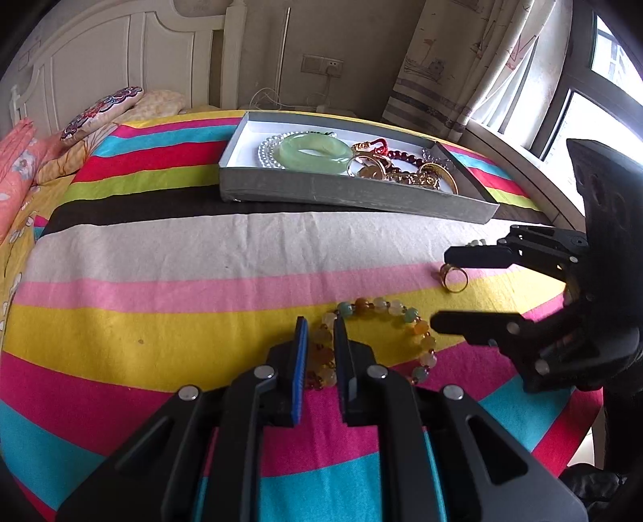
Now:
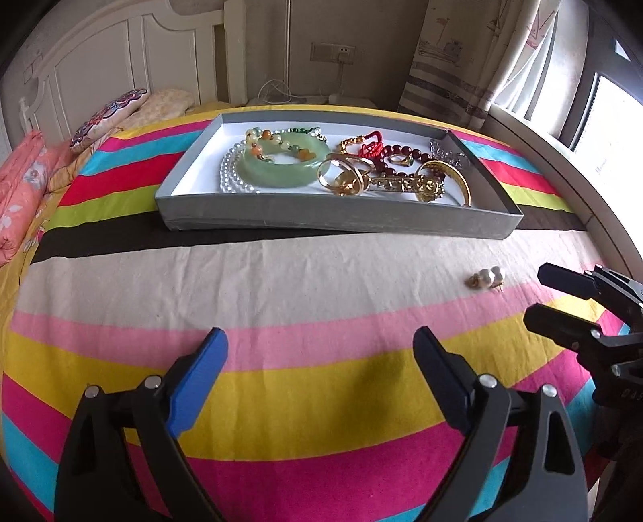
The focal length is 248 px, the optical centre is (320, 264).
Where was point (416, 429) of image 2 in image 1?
[451, 343]
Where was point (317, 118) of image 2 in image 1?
[328, 124]
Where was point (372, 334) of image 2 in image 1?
[407, 277]
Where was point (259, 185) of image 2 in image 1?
hidden
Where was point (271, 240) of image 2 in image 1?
[319, 212]
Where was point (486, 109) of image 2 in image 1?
[464, 124]
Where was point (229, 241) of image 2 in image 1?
[282, 211]
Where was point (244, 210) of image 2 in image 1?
[300, 185]
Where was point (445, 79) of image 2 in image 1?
[427, 95]
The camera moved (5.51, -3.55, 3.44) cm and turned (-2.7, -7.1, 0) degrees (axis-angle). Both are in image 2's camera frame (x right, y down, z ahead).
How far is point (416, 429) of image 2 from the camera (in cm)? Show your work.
In image 1: (451, 343)
Lens distortion: too large to triangulate
Estimated depth ≈ 9.5 cm
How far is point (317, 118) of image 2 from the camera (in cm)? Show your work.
In image 1: (328, 124)
Lens distortion: too large to triangulate
Estimated depth ≈ 25.2 cm
